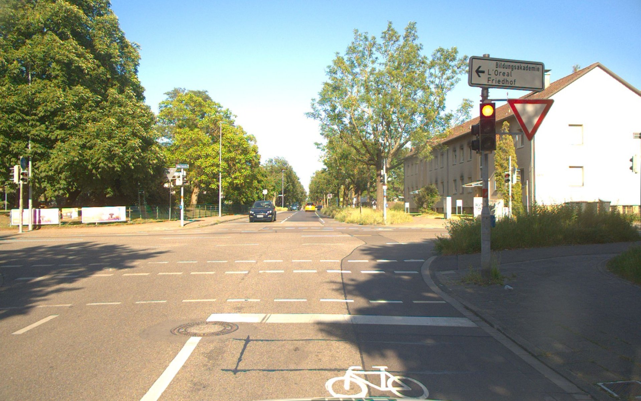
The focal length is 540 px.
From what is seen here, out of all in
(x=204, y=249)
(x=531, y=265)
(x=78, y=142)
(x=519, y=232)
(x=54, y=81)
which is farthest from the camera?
(x=54, y=81)

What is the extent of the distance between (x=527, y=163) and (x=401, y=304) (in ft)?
109

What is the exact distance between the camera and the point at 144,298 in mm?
8472

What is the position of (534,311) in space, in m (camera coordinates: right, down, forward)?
(2.78, 1.45, 7.18)

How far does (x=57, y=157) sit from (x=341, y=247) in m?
20.8

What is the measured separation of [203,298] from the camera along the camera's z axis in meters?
8.24

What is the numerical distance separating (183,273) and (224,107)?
4698cm

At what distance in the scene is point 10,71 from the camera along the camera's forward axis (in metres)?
28.4

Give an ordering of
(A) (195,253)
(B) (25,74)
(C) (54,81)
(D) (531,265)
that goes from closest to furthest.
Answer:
(D) (531,265), (A) (195,253), (C) (54,81), (B) (25,74)

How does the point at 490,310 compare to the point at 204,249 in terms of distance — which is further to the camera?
the point at 204,249

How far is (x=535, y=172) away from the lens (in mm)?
36975

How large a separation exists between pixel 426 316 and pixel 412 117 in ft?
99.0

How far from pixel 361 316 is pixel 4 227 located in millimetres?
29656

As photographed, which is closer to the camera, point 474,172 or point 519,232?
point 519,232

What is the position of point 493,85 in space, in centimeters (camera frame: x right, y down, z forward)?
(301, -191, 970)

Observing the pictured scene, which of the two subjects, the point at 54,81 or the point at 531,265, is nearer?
the point at 531,265

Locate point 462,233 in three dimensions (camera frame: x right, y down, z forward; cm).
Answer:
(370, 93, 1453)

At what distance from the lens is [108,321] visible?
6.87 m

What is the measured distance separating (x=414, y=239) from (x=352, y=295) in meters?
11.7

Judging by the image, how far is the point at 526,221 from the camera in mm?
14714

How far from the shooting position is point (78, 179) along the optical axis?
103 feet

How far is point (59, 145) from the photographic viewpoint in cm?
2784

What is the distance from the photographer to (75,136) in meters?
29.7
